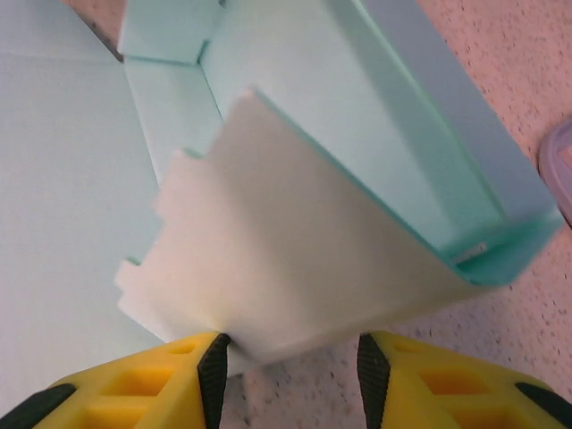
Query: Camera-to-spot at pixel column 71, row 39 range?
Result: 17.5 cm
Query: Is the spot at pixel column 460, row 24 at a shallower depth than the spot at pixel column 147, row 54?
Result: No
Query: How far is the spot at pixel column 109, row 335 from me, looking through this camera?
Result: 14.4 cm
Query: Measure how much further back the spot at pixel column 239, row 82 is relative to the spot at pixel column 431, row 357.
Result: 8.6 cm
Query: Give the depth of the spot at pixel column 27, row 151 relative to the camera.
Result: 15.6 cm
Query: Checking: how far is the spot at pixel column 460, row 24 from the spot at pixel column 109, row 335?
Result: 29.7 cm
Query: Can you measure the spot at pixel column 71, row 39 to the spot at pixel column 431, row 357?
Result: 21.0 cm
